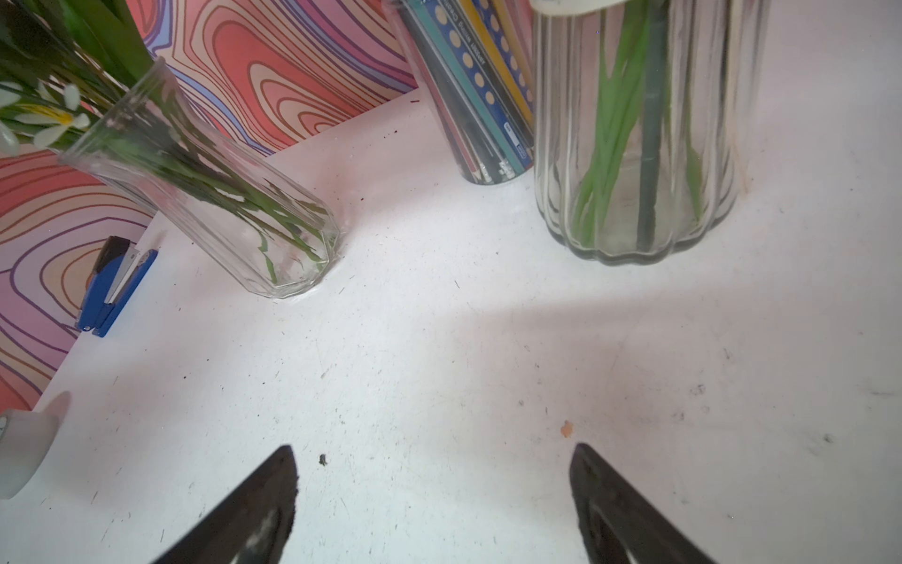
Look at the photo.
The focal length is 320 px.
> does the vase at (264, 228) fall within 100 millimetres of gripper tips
no
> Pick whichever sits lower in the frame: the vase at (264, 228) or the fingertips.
the fingertips
